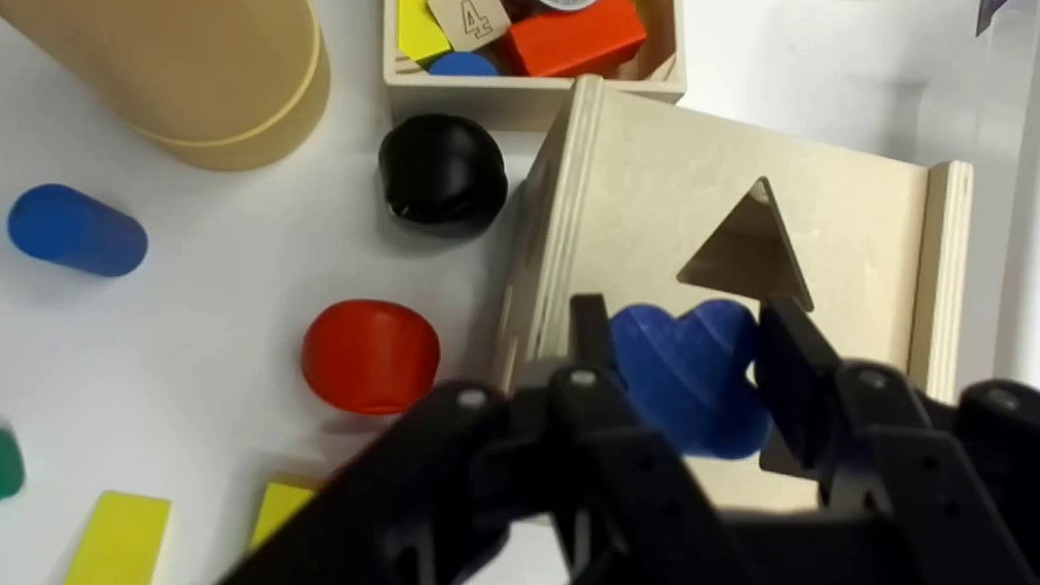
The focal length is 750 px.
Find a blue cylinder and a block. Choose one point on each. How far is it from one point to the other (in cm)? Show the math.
Blue cylinder: pixel (74, 233), depth ≈ 28.5 cm
Block: pixel (107, 584), depth ≈ 32.3 cm
Offset across the image ≈ 15.0 cm
Depth offset = 32.3 - 28.5 = 3.8 cm
Straight-line distance = √(offset across the image² + depth offset²) = √(15.0² + 3.8²) = 15.5 cm
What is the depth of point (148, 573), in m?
0.33
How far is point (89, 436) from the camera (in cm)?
33.7
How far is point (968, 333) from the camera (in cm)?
31.1
